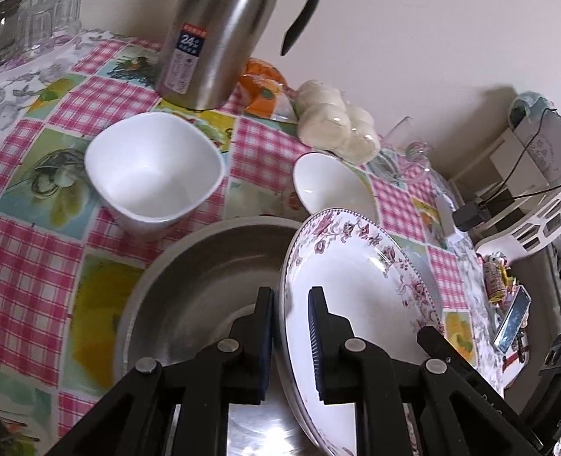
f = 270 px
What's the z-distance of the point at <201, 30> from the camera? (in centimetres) It's about 23.6 centimetres away.
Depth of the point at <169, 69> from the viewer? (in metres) About 0.280 metres from the camera.
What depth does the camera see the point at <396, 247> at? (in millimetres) The camera is 207 millimetres from the point at <396, 247>.
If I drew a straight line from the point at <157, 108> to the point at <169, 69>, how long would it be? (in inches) Close to 2.2 inches.
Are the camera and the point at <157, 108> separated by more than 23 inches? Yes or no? no
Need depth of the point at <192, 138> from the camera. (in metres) Close to 0.229 metres.
